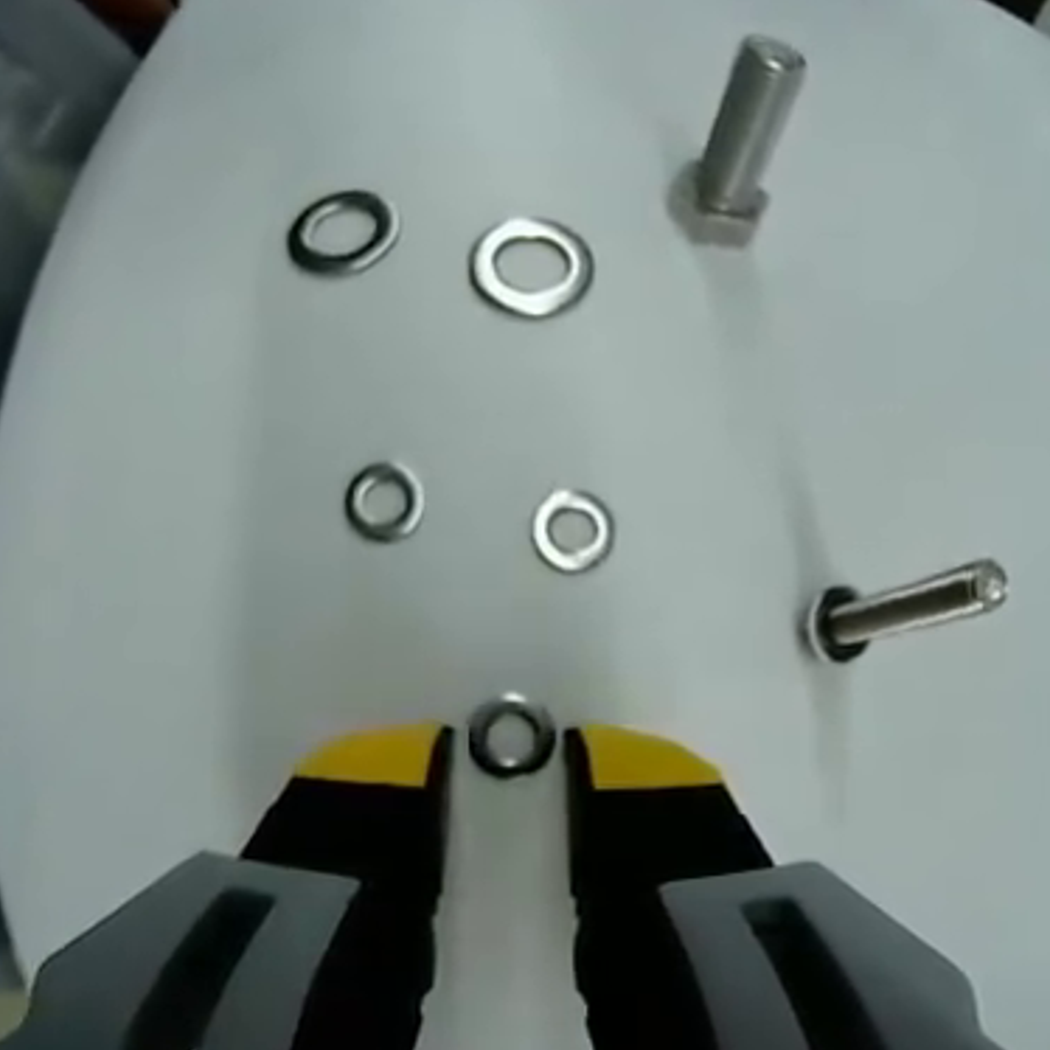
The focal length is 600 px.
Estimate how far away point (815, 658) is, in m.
0.125
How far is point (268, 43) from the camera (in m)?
0.222
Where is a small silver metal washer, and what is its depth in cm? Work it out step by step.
Position in the image: (386, 475)
Edges: (384, 461), (384, 540)
Size in pixels = 540 − 461 = 79 px
True size ≈ 1.9 cm
Distance from the camera = focal length × true size ÷ size in pixels = 600 × 1.9 ÷ 79 = 14.4 cm
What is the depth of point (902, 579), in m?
0.130
